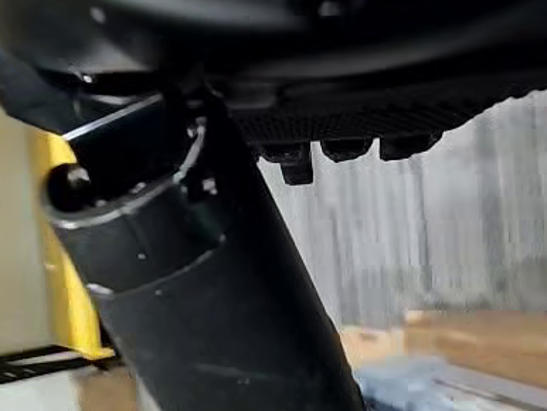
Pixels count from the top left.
Prompt: So how far away from us is the surface at <48, 19> in this picture? Tell me briefly.
Response: 48 millimeters.

Prompt: How far from the camera would you say the surface at <183, 330> is? Answer in a sentence.
Response: The surface at <183, 330> sits about 61 millimeters away.

Prompt: Tell me the distance from the viewpoint to the surface at <159, 389>. Answer in a sentence.
Response: Its depth is about 65 millimeters.

Prompt: Next, the distance between the surface at <451, 95> and the surface at <478, 146>. Tell me briefly.
Response: Looks like 644 millimeters.

Prompt: Of the surface at <478, 146> and the surface at <451, 95>, which lies nearer to the camera? Tell me briefly.
Response: Looks like the surface at <451, 95>.

Prompt: How much is the distance from the surface at <48, 19> to the surface at <347, 109>? Tell me briefly.
Response: 41 millimeters

Prompt: Report the depth value at the surface at <342, 350>. Tell me briefly.
Response: 75 millimeters, roughly.

